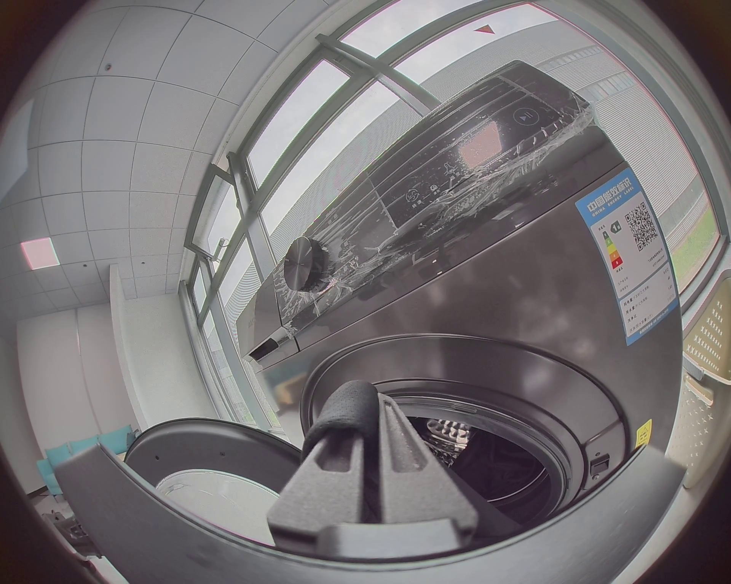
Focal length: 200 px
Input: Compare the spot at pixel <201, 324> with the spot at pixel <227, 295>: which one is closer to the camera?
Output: The spot at pixel <227, 295>.
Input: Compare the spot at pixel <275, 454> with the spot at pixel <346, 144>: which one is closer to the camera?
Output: The spot at pixel <275, 454>.
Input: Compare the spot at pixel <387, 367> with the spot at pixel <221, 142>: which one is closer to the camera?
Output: The spot at pixel <387, 367>.
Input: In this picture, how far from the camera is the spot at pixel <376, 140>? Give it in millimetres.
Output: 954mm.
